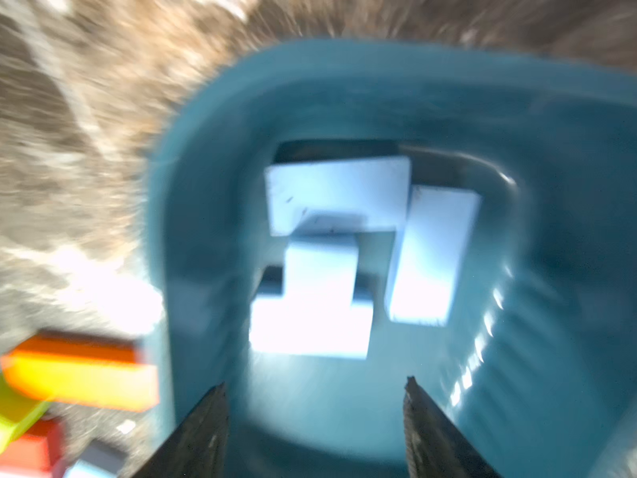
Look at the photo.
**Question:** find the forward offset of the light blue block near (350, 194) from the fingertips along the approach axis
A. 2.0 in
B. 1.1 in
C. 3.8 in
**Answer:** A

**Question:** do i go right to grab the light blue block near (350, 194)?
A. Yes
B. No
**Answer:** A

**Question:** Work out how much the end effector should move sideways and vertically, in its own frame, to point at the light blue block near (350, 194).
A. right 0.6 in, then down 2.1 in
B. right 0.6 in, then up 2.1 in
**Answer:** B

